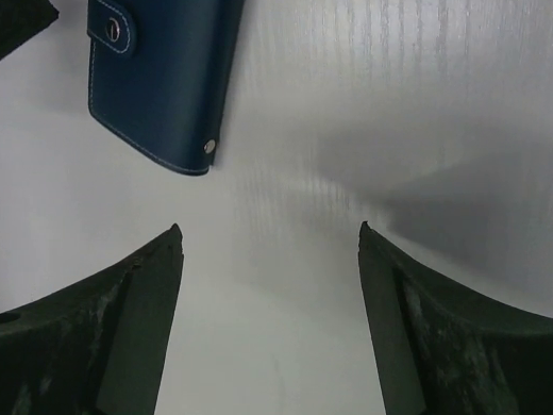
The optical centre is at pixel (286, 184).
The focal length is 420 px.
What move, in centimetres along the camera axes (x right, y down, z forward), would bring the gripper's fingertips exactly to the round metal snap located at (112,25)? -> -7.0, -8.9, 3.0
